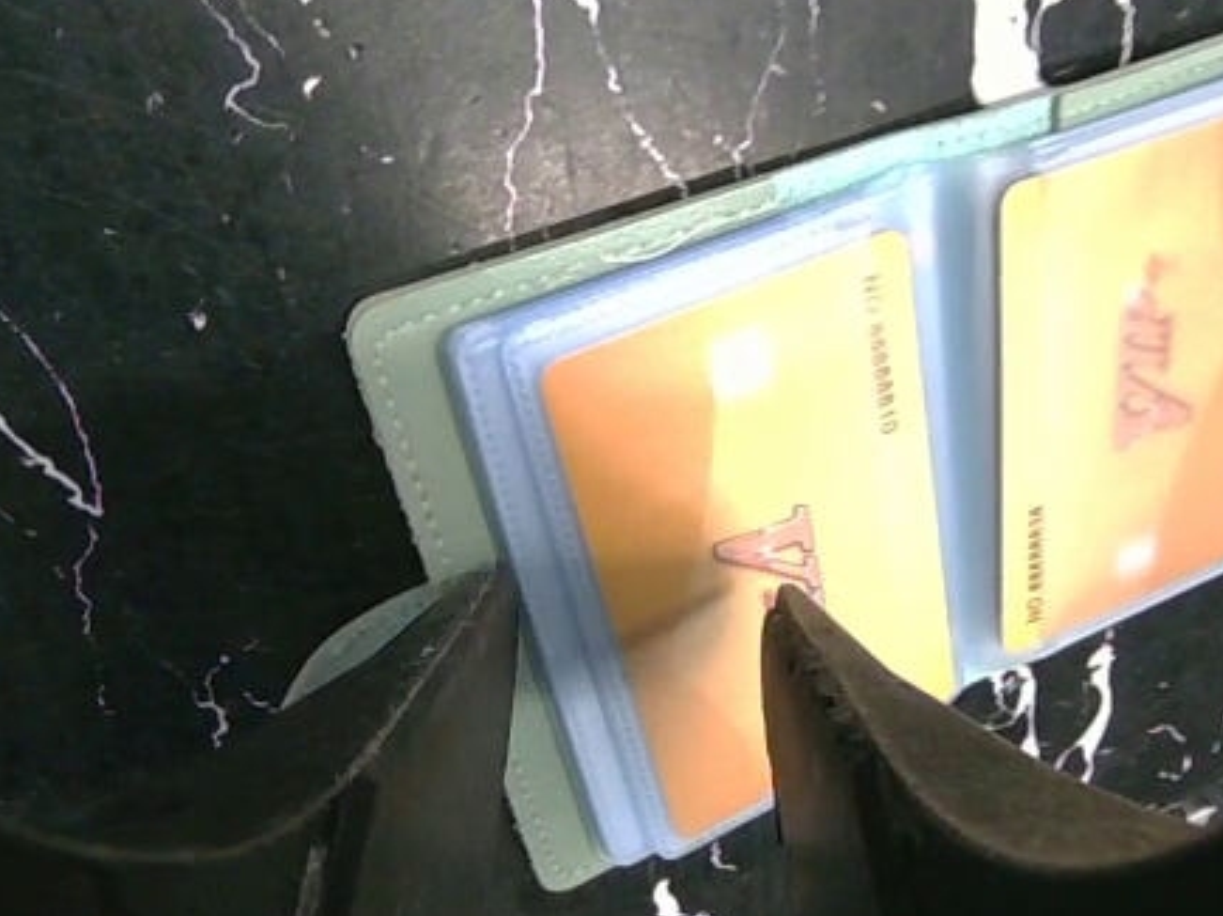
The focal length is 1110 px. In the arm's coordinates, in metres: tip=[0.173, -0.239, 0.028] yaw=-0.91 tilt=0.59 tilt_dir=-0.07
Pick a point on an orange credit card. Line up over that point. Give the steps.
Orange credit card: pixel (739, 441)
Going straight down, the gripper lands at: (622, 589)
Gap right in the image: about 0.018 m
Gap up in the image: about 0.019 m
Image right, in the arm's axes = (cos(yaw), sin(yaw)) = (cos(-0.91), sin(-0.91)) = (0.614, -0.790)
Image up, in the arm's axes = (-sin(yaw), cos(yaw)) = (0.790, 0.614)
Move = gap right * image right + gap up * image up = 0.018 * (0.614, -0.790) + 0.019 * (0.790, 0.614) = (0.026, -0.003) m
Goal = tip + move = (0.173, -0.239) + (0.026, -0.003) = (0.199, -0.242) m
Length of the move = sqrt(0.026^2 + (-0.003)^2) = 0.026 m
Lined up before moving (within 0.02 m)? 0.026 >= 0.02, so no
